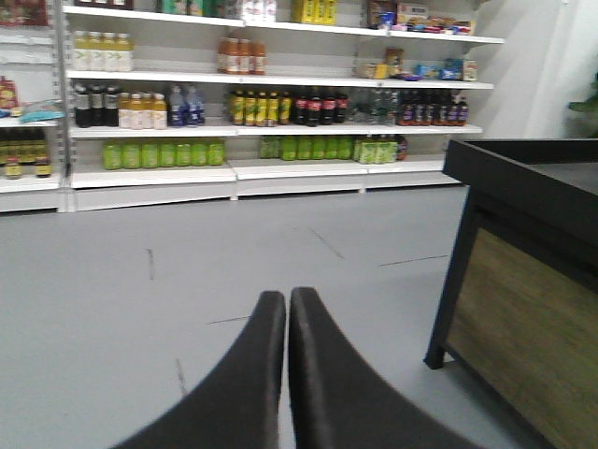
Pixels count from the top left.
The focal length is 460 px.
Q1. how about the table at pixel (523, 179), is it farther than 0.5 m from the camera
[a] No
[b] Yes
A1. [b] Yes

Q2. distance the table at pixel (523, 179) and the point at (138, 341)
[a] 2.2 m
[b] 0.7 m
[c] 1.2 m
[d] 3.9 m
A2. [c] 1.2 m

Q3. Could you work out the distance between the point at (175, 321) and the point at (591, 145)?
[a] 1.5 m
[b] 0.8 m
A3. [a] 1.5 m

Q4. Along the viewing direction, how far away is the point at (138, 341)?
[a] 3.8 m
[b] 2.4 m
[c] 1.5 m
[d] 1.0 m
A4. [c] 1.5 m

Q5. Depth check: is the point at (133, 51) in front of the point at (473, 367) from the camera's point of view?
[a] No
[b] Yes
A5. [a] No

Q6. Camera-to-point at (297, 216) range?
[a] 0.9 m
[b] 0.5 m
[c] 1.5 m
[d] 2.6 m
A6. [d] 2.6 m

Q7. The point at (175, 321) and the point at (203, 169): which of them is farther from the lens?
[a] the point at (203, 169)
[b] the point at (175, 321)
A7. [a] the point at (203, 169)

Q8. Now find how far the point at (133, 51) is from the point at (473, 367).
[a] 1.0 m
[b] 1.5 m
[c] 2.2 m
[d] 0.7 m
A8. [c] 2.2 m

